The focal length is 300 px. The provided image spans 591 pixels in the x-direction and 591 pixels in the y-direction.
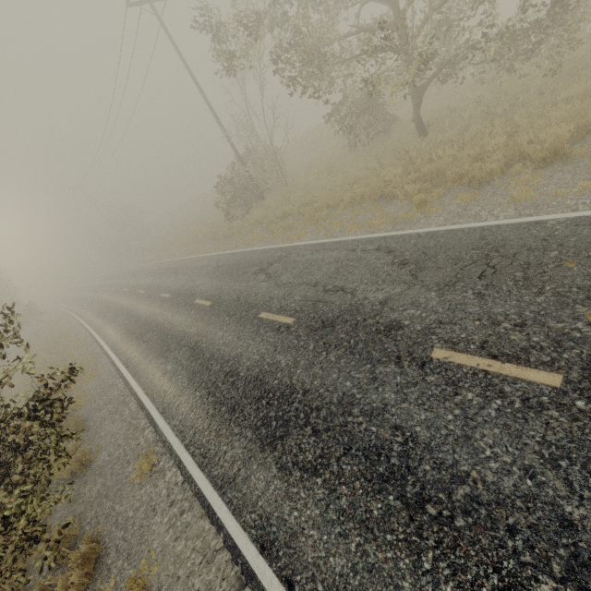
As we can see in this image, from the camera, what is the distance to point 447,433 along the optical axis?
3631 millimetres

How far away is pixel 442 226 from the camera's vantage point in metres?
7.18

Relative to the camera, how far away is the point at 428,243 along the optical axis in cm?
690

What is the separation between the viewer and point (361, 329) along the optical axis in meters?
5.79

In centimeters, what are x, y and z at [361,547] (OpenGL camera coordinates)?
(73, -280, -329)

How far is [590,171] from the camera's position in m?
6.15

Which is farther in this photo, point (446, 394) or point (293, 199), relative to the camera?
point (293, 199)

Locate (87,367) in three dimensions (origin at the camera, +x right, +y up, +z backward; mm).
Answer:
(-10080, -3464, -14305)

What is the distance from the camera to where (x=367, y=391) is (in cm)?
467

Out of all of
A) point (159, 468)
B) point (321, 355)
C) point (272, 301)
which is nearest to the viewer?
point (321, 355)

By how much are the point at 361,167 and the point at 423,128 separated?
2.94 m

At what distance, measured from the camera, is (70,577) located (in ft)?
16.3

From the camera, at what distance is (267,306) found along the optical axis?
28.2ft

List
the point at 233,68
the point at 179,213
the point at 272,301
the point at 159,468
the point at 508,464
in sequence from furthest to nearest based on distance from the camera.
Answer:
the point at 179,213
the point at 233,68
the point at 272,301
the point at 159,468
the point at 508,464

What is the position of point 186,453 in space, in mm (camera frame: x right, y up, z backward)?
(-2183, -3186, -5945)

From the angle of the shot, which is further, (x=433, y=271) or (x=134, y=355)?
(x=134, y=355)

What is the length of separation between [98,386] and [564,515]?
13705 mm

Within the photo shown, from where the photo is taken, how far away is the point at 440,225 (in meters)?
7.43

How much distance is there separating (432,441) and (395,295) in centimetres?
302

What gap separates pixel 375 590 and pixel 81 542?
602 cm

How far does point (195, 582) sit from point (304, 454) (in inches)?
89.2

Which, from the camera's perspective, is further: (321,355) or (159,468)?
(159,468)
